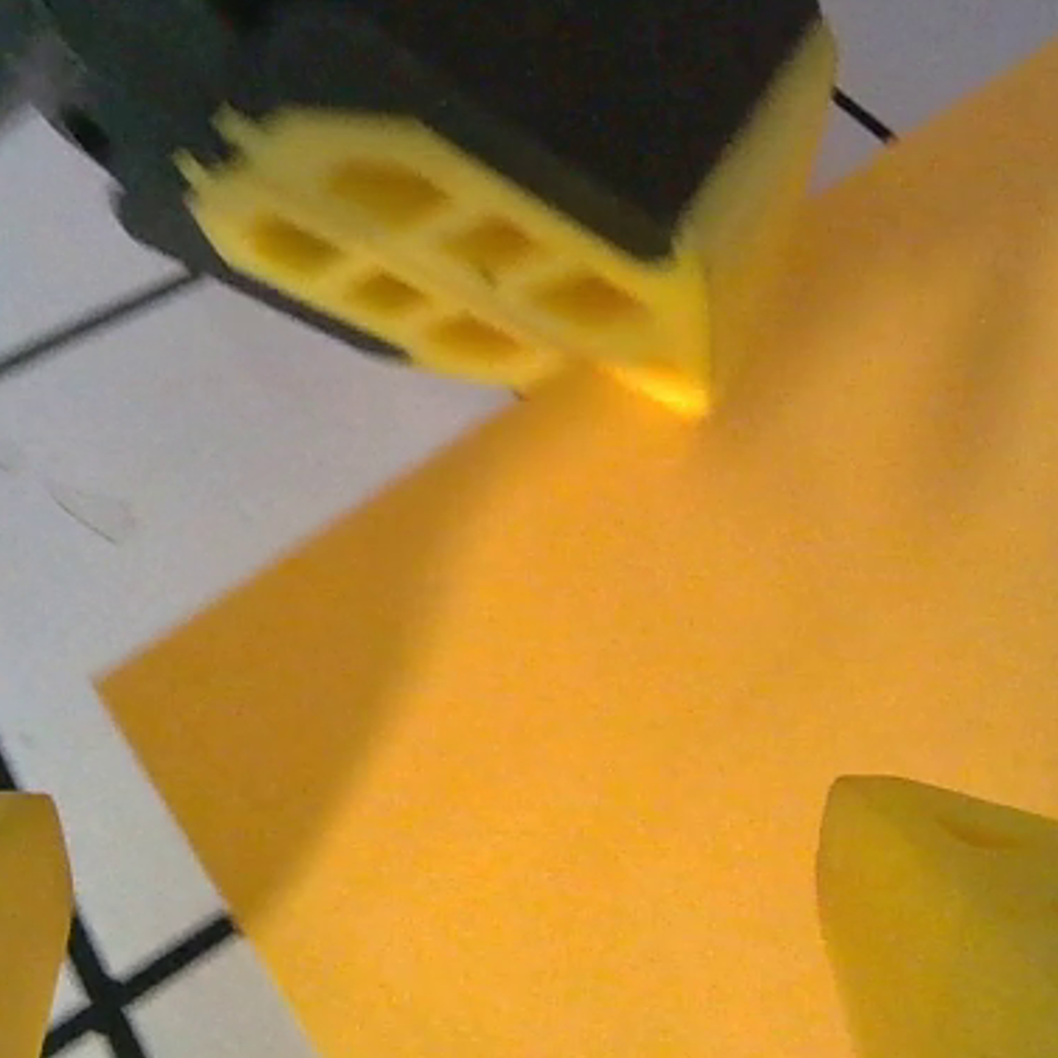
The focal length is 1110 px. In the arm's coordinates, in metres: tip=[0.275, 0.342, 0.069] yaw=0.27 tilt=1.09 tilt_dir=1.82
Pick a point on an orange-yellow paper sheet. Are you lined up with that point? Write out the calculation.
Orange-yellow paper sheet: at (498, 759)
Spot straight below the gripper: (415, 972)
Gap right in the image ~ 0.012 m
Gap up in the image ~ 0.027 m
Image right, in the arm's axes = (cos(yaw), sin(yaw)) = (cos(0.27), sin(0.27)) = (0.964, 0.267)
Image up, in the arm's axes = (-sin(yaw), cos(yaw)) = (-0.267, 0.964)
Move = gap right * image right + gap up * image up = 0.012 * (0.964, 0.267) + 0.027 * (-0.267, 0.964) = (0.004, 0.029) m
Target = tip + move = (0.275, 0.342) + (0.004, 0.029) = (0.279, 0.371) m
Distance to move = sqrt(0.004**2 + 0.029**2) = 0.029 m
Lined up (within 0.02 m)? 0.029 >= 0.02, so no
